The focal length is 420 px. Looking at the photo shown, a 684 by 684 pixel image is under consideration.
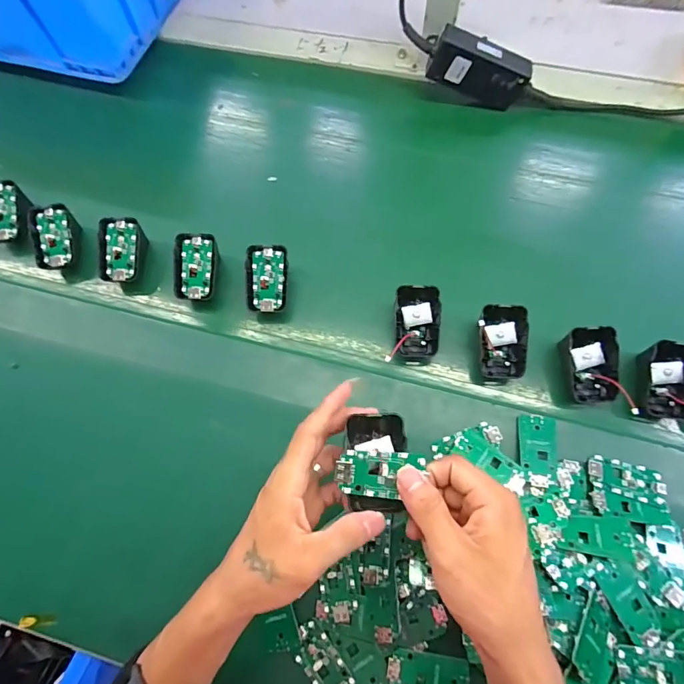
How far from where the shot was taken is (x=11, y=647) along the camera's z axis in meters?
0.534

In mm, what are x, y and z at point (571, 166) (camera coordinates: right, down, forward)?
(269, -206, 494)

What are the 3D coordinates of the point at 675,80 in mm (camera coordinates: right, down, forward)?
(423, -332, 533)

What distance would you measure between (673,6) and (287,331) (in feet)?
2.283

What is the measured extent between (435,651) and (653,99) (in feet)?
2.162

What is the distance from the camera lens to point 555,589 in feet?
1.087

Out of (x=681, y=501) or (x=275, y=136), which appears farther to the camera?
(x=275, y=136)

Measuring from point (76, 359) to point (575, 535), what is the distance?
0.553 meters

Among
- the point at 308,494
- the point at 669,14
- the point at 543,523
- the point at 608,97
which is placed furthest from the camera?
the point at 669,14

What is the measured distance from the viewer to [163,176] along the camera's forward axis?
2.382ft

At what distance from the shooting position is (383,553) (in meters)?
0.349

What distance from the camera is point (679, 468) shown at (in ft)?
1.239

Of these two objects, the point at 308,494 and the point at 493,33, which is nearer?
the point at 308,494

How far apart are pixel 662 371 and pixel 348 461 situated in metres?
0.317

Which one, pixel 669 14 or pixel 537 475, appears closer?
pixel 537 475

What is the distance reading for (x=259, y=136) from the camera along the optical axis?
52.8 centimetres

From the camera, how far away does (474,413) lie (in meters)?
0.397

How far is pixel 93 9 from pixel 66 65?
98 millimetres

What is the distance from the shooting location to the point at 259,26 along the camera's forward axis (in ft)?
1.954

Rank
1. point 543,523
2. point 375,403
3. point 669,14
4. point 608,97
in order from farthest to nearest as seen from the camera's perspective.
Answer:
point 669,14 → point 608,97 → point 375,403 → point 543,523

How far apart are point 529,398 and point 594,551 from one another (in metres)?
0.135

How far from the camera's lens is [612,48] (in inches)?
21.43

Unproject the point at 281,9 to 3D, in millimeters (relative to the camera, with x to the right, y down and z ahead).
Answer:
(-89, -486, 614)
